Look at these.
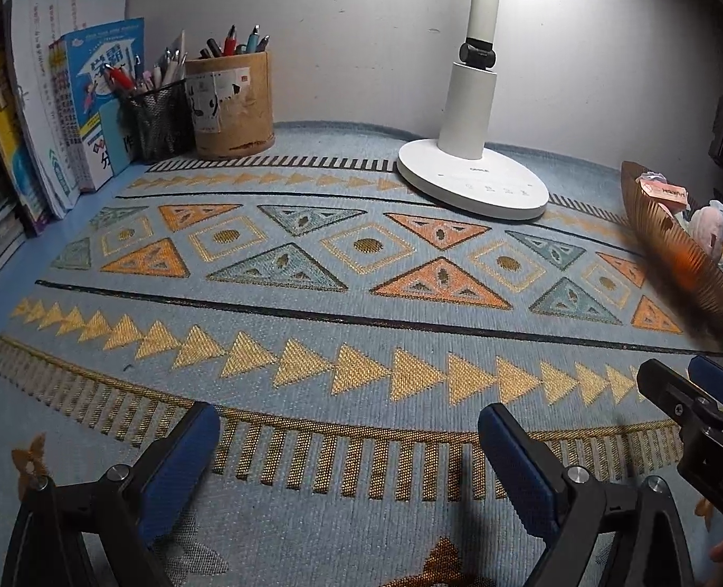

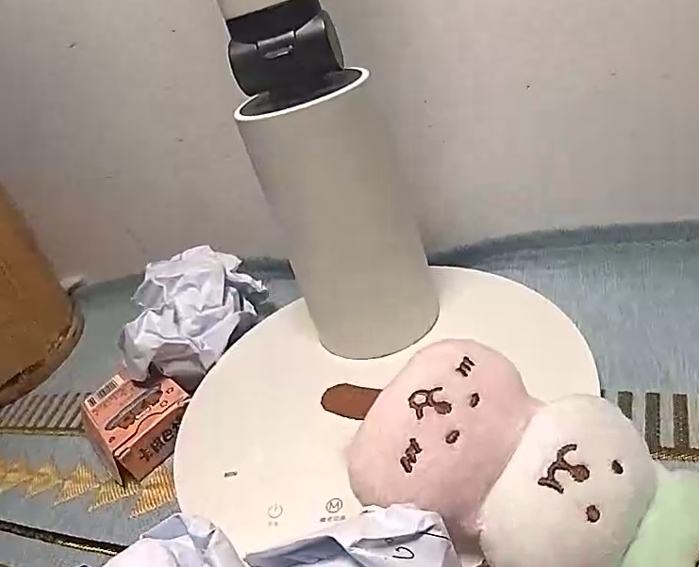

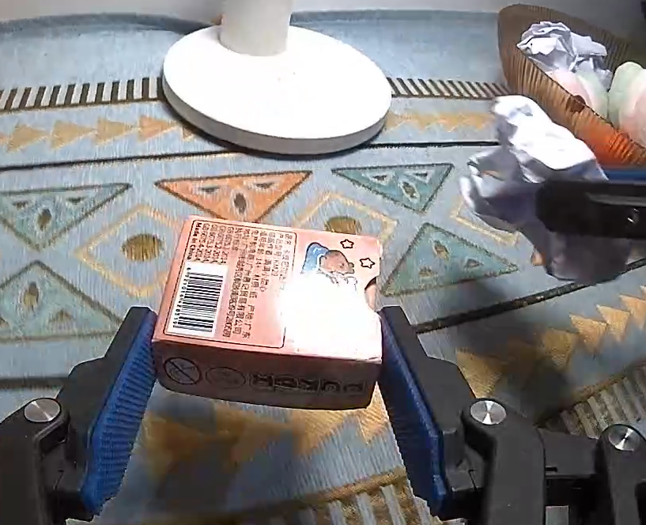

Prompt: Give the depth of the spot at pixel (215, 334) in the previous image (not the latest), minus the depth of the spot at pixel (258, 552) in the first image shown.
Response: 0.161 m

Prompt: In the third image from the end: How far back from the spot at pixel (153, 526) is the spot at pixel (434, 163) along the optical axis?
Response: 0.234 m

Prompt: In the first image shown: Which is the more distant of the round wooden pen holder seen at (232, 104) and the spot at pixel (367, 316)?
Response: the round wooden pen holder seen at (232, 104)

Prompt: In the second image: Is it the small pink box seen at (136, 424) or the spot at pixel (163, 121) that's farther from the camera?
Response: the spot at pixel (163, 121)

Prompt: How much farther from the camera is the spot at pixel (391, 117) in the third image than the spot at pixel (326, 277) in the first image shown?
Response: 0.140 m

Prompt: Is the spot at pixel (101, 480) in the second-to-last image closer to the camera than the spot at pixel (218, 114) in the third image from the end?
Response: yes

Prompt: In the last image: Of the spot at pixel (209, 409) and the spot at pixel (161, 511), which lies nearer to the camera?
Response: the spot at pixel (161, 511)

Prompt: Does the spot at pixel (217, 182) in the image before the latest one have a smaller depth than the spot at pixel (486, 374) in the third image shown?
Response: no

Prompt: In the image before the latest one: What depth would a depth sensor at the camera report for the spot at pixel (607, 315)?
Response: 0.227 m

